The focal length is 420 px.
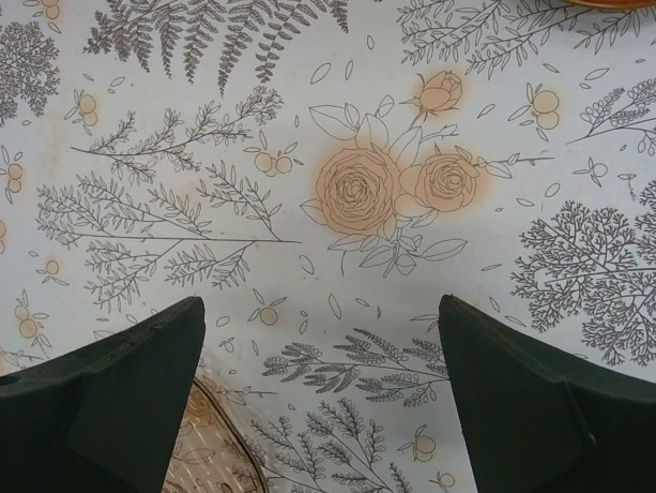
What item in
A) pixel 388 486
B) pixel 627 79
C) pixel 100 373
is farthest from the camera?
pixel 388 486

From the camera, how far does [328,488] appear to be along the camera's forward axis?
0.704ft

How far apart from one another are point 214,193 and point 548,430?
0.179 meters

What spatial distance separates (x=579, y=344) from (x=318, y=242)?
0.126 m

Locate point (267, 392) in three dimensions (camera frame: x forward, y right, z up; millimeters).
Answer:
(217, -32, -76)

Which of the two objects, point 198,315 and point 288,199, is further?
point 288,199

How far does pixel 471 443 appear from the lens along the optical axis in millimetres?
117

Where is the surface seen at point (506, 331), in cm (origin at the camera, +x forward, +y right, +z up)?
(10.8, 4.6, -2.2)

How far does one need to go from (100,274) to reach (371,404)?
16.3 cm

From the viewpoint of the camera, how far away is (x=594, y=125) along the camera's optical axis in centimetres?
17.7

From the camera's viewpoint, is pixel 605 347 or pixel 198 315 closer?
pixel 198 315

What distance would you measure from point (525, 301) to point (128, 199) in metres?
0.205

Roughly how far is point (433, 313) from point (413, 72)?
0.110 metres

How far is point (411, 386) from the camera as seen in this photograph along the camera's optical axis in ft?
0.661

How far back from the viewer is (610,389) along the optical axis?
0.227 ft

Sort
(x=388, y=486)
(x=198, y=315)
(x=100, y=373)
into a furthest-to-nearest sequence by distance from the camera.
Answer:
(x=388, y=486) > (x=198, y=315) > (x=100, y=373)

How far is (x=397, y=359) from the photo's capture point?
202mm

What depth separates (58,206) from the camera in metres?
0.233

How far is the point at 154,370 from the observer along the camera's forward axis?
10.5cm

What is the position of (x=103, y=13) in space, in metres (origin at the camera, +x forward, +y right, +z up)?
(0.218, -0.117, 0.121)

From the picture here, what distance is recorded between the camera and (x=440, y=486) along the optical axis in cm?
20.3

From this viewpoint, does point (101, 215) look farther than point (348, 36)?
Yes

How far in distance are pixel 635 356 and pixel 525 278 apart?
0.057m
